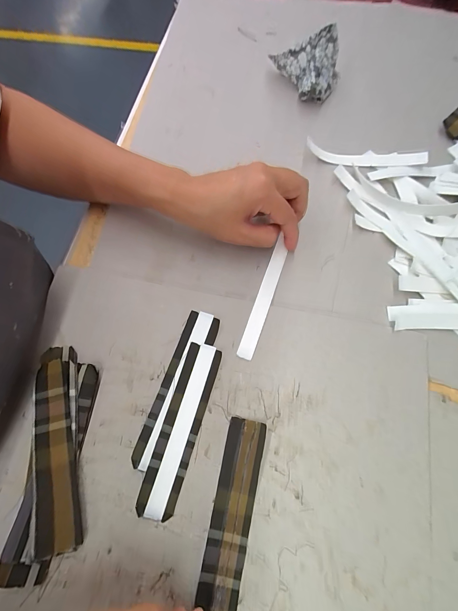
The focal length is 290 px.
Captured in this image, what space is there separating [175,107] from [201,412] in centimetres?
72.8

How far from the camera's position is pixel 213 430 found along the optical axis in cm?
24.7

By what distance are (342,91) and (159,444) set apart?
0.48 m

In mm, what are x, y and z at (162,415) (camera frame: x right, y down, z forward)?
(-58, 96, 248)

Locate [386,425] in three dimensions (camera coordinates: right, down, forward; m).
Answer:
(0.137, 0.105, 0.248)

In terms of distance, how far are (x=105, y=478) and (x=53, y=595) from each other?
0.08 meters

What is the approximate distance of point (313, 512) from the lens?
0.23 meters

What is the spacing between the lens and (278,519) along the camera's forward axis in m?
0.23

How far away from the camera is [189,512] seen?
226 millimetres

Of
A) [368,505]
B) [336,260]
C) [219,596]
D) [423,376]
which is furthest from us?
[336,260]

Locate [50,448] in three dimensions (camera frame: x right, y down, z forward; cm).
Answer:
(-14.3, 11.5, 22.6)

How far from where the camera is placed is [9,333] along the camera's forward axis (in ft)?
0.67

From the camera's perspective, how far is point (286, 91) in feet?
1.32

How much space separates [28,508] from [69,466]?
0.04m

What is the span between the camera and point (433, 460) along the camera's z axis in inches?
9.41

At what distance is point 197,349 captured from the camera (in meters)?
0.27

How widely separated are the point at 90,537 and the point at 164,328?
0.569 feet

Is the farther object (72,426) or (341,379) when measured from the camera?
(341,379)

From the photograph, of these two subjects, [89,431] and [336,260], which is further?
[336,260]

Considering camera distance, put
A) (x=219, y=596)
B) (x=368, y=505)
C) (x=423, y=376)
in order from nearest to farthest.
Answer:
(x=219, y=596) < (x=368, y=505) < (x=423, y=376)

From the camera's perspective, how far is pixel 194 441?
243 mm

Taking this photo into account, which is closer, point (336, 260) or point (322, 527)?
point (322, 527)

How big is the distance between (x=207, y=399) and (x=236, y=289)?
0.361 feet
